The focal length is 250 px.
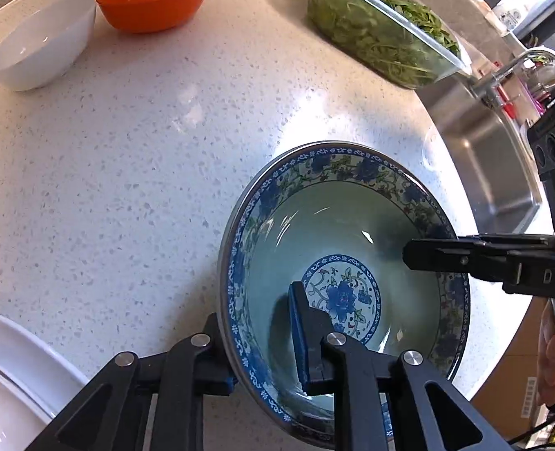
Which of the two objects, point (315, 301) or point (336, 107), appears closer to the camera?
point (315, 301)

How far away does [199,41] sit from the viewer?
19.7cm

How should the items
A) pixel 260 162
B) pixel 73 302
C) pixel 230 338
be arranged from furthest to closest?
pixel 260 162 > pixel 73 302 > pixel 230 338

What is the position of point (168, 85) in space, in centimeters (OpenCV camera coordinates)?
(-8.9, -11.6, 17.3)

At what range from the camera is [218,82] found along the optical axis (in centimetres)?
18.8

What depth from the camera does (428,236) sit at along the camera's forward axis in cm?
14.2

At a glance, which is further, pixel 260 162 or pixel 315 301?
pixel 260 162

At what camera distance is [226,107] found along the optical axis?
0.597ft

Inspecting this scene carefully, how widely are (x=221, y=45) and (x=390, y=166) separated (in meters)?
0.202

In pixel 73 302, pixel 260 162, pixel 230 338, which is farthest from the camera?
pixel 260 162

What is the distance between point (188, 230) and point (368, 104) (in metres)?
0.229

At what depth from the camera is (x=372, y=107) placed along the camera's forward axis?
247 mm

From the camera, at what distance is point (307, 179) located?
0.405ft

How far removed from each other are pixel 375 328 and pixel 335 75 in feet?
0.821

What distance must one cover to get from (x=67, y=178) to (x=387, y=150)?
279 mm

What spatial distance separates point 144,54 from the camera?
0.174 metres

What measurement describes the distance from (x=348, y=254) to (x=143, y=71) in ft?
0.723

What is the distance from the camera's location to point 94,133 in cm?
14.3

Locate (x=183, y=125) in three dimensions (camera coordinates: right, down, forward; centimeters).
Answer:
(-6.9, -7.4, 16.7)

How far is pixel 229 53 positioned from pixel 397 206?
20.5cm

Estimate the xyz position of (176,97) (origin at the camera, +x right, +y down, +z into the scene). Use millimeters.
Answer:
(-80, -103, 172)

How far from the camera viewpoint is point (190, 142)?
166 mm

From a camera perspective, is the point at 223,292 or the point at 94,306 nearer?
the point at 223,292
